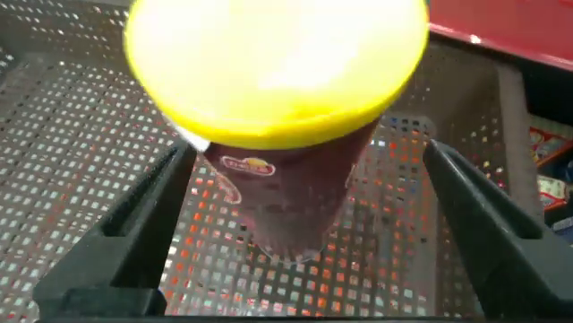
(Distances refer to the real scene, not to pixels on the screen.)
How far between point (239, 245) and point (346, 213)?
0.340ft

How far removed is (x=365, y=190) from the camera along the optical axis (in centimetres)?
28.6

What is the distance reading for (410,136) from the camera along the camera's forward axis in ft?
0.985

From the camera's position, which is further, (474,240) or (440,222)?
(440,222)

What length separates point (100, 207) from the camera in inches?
11.39

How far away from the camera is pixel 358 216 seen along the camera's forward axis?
277mm

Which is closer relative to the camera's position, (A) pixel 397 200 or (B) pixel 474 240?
(B) pixel 474 240

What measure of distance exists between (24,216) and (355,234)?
0.324 meters

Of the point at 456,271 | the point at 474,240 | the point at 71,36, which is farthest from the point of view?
the point at 71,36

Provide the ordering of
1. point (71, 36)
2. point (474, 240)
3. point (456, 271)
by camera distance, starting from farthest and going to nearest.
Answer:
point (71, 36) > point (456, 271) > point (474, 240)

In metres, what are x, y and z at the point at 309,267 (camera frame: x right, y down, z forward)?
(0.021, 0.092, 0.262)

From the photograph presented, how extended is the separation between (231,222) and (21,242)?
20.3cm

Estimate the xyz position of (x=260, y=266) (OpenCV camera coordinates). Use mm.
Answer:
(-23, 91, 264)

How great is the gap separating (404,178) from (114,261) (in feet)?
0.883

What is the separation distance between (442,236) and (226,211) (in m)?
0.201

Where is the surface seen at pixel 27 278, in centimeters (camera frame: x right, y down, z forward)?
(-23.6, 10.3, 26.4)

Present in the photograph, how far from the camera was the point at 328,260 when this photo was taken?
10.43 inches

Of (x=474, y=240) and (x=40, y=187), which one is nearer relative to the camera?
(x=474, y=240)

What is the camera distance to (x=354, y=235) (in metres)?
0.272

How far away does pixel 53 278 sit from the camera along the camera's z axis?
6.8cm

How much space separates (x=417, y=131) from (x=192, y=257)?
25.4cm

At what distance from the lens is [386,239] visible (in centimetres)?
27.1

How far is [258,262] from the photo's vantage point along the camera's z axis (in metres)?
0.265
